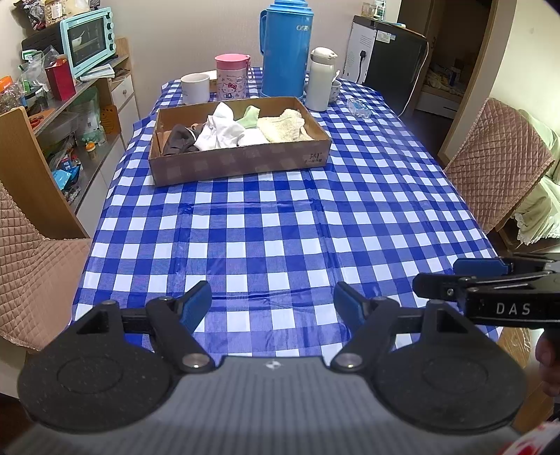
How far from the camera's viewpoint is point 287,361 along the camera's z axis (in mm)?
60

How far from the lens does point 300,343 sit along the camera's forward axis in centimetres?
29.2

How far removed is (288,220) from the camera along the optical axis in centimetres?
41.8

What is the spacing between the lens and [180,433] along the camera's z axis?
0.036m

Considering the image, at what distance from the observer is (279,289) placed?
1.113 feet

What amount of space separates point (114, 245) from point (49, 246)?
65.0 centimetres

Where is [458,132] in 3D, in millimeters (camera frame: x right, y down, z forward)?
(1633, -781, 1770)

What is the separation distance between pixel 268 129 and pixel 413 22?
2697 mm

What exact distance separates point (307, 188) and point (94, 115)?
1.135 meters

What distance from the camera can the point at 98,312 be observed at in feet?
0.249

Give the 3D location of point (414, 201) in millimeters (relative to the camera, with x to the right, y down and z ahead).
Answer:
(291, -41, 481)

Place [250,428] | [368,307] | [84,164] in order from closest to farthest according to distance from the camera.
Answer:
[250,428], [368,307], [84,164]

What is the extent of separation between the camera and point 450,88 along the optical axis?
2.603m

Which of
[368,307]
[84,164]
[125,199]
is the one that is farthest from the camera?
[84,164]

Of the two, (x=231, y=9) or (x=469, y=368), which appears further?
(x=231, y=9)

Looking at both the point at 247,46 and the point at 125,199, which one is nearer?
the point at 125,199

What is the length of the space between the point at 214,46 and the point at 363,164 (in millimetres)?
1124

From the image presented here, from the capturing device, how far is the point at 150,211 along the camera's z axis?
0.410 metres

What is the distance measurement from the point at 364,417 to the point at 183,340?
0.053 meters

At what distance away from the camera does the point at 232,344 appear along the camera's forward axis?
28.6cm

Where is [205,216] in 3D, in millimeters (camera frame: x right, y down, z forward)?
(-108, -9, 413)

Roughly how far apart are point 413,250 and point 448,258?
0.080 meters

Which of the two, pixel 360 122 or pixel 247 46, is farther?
pixel 247 46
